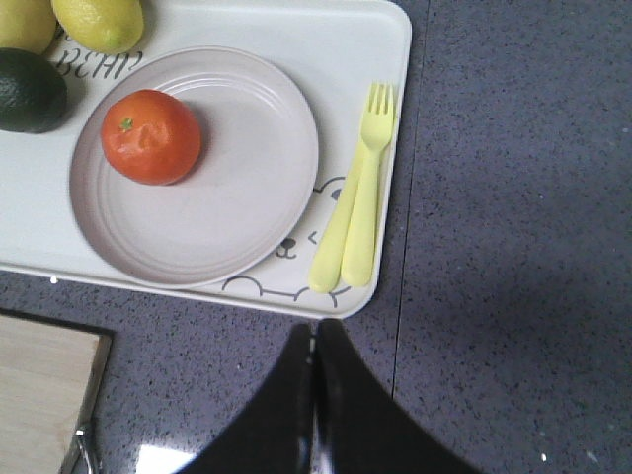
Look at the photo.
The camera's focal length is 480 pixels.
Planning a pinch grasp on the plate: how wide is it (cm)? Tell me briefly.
19.7 centimetres
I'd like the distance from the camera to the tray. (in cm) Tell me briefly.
41.2 centimetres, roughly.
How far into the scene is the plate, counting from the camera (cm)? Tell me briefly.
Its depth is about 38.2 centimetres.
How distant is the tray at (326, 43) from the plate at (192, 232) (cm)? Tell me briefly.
It comes to 19.3 centimetres.
